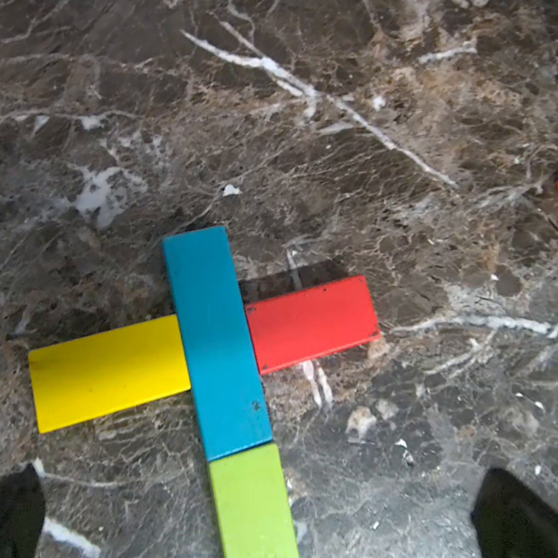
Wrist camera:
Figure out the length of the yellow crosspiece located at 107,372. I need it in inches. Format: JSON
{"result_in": 2}
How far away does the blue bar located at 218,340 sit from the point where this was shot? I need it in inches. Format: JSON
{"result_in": 7}
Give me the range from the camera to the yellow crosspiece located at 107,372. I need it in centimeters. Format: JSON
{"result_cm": 18}
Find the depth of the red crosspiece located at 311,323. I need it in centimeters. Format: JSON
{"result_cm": 20}
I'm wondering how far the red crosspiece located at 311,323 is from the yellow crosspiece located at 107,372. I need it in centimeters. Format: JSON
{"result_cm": 9}
